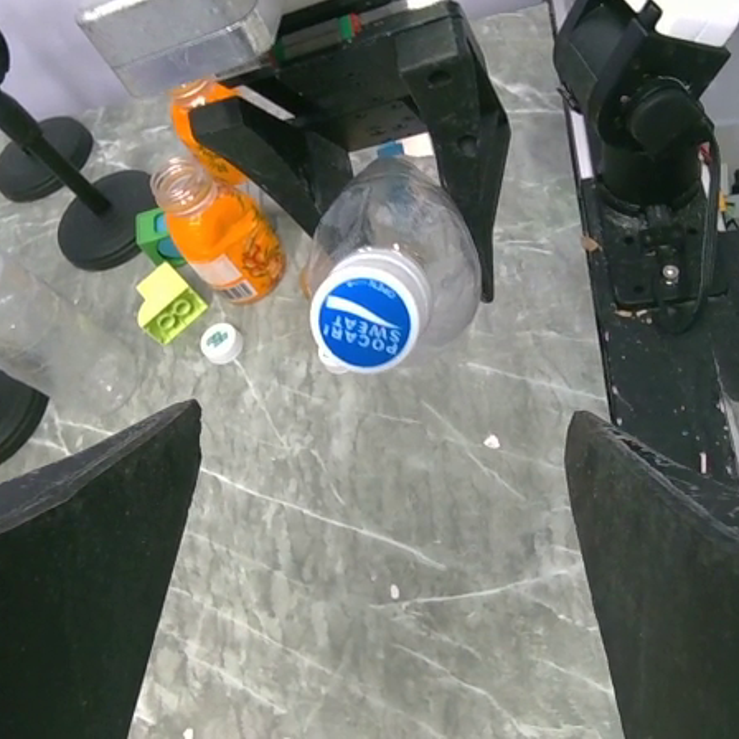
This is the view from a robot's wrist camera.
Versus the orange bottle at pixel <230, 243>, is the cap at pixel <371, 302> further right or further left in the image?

right

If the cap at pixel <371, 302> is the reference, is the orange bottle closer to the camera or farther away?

farther

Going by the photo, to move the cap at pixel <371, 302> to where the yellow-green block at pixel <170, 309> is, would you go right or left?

left

